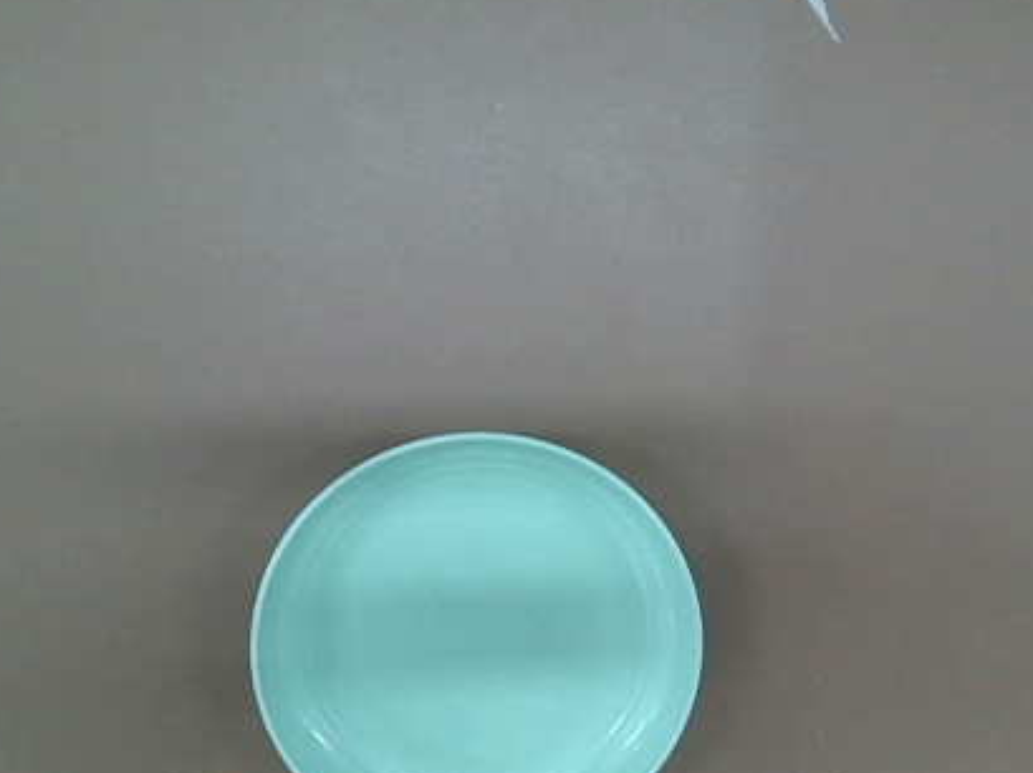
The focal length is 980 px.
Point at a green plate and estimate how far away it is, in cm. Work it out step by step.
Location: (478, 615)
Endpoints: (251, 646), (700, 646)
Apparent size = 700 - 251 = 449 px
Real size ~ 19.7 cm
Depth = focal length * real size / apparent size = 980 * 19.7 / 449 = 43.0 cm
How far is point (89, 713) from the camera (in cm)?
44.7
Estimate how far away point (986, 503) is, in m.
0.467
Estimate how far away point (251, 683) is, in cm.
45.0
